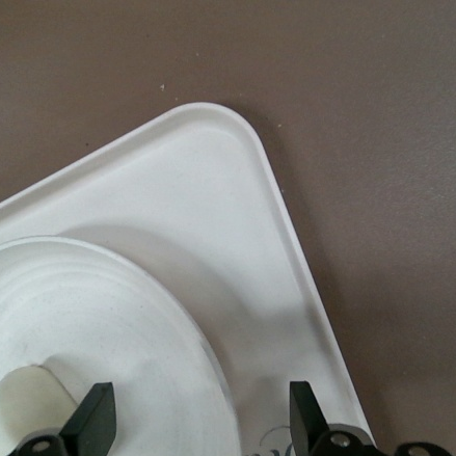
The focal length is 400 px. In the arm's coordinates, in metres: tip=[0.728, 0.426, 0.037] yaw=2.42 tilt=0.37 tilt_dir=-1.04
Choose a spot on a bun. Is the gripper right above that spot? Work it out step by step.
Bun: at (18, 406)
Where the gripper would land: (226, 375)
Offset right in the picture ≈ -0.091 m
Offset up in the picture ≈ -0.013 m
Picture right, in the arm's axes = (cos(yaw), sin(yaw)) = (cos(2.42), sin(2.42)) = (-0.751, 0.661)
Picture up, in the arm's axes = (-sin(yaw), cos(yaw)) = (-0.661, -0.751)
Move = offset right × picture right + offset up × picture up = -0.091 × (-0.751, 0.661) + (-0.013) × (-0.661, -0.751) = (0.077, -0.050) m
New position = tip + move = (0.728, 0.426) + (0.077, -0.050) = (0.805, 0.376) m
Length of the move = √(0.077² + (-0.050)²) = 0.092 m
Lined up (within 0.02 m)? 0.092 ≥ 0.02, so no
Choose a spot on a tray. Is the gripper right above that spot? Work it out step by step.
Tray: at (235, 207)
Where the gripper would land: (226, 375)
Offset right in the picture ≈ 0.007 m
Offset up in the picture ≈ 0.080 m
Picture right, in the arm's axes = (cos(yaw), sin(yaw)) = (cos(2.42), sin(2.42)) = (-0.751, 0.661)
Picture up, in the arm's axes = (-sin(yaw), cos(yaw)) = (-0.661, -0.751)
Move = offset right × picture right + offset up × picture up = 0.007 × (-0.751, 0.661) + 0.080 × (-0.661, -0.751) = (-0.058, -0.055) m
New position = tip + move = (0.728, 0.426) + (-0.058, -0.055) = (0.670, 0.371) m
Length of the move = √((-0.058)² + (-0.055)²) = 0.080 m
Lined up (within 0.02 m)? 0.080 ≥ 0.02, so no
